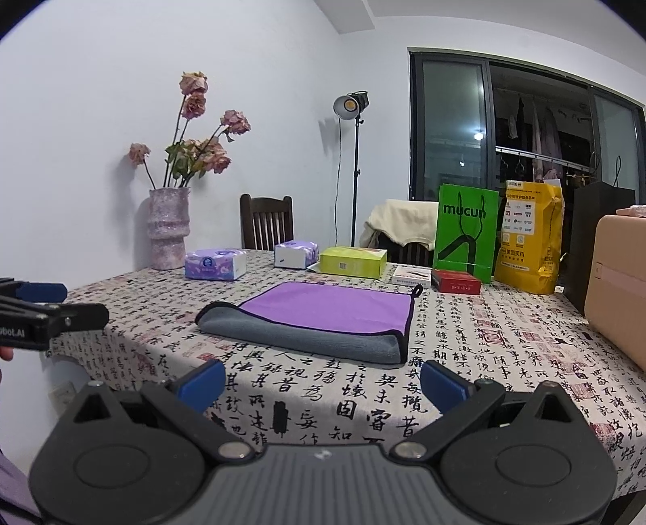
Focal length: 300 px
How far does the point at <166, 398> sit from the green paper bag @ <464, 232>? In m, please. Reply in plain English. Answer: The Euclidean distance from the green paper bag @ <464, 232> to the point at <166, 398> measures 0.839 meters.
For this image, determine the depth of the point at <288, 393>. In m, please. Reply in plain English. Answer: Measured from the camera, the point at <288, 393> is 0.284 meters away.
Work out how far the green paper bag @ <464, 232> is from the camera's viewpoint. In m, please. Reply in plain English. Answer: The distance between the camera and the green paper bag @ <464, 232> comes out to 0.762 meters.
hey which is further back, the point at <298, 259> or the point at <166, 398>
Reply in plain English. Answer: As for the point at <298, 259> and the point at <166, 398>, the farther away is the point at <298, 259>.
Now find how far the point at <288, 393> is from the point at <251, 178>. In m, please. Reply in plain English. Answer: The distance of the point at <251, 178> from the point at <288, 393> is about 1.216 meters.
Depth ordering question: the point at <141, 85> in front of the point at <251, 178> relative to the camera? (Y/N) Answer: Y
